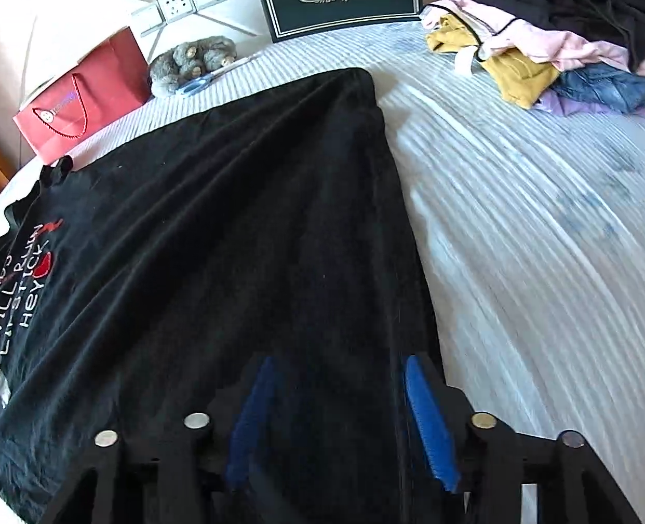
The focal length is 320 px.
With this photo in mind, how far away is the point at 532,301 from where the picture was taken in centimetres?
14.3

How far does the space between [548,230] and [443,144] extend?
0.103 metres

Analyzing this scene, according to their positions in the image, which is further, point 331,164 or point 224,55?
point 224,55

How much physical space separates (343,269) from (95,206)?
10.97 inches

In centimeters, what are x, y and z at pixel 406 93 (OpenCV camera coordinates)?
(8.1, -16.7, 27.5)

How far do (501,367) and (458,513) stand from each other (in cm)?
7.2

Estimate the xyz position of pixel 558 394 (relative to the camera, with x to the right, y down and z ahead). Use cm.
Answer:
(11.3, 6.3, 11.3)

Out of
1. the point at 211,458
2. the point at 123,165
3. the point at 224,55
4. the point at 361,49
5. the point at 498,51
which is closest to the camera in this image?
the point at 211,458

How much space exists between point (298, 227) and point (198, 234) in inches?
2.75

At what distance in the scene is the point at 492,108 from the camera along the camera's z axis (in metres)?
0.242

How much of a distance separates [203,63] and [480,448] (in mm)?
566

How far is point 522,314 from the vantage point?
5.52 inches

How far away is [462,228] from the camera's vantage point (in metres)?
0.177

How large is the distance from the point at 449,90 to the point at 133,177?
332 millimetres

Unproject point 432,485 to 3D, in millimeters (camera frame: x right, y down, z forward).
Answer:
(46, 94, 104)

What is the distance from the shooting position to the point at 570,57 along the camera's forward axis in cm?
16.7

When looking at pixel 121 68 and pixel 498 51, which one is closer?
pixel 498 51

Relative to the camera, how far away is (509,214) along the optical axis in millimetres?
175

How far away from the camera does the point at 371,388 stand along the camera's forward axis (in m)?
0.135

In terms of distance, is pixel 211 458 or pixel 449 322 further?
pixel 449 322

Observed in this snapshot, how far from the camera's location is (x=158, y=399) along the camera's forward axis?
15.0 centimetres

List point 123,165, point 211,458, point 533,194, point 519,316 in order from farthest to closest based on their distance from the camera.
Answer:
point 123,165
point 533,194
point 519,316
point 211,458

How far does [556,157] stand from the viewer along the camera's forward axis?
0.195 m
